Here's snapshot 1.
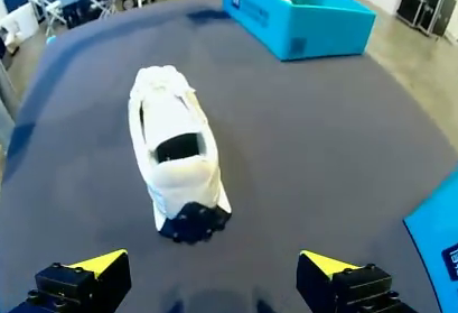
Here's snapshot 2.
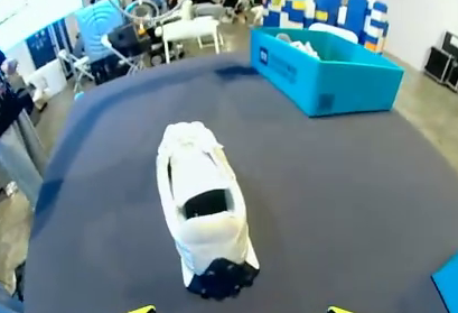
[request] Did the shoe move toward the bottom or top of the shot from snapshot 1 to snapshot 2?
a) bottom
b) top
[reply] a
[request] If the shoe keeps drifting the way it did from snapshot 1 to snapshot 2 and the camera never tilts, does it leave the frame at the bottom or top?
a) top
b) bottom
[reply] b
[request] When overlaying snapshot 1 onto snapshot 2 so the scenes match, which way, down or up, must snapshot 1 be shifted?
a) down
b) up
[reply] a
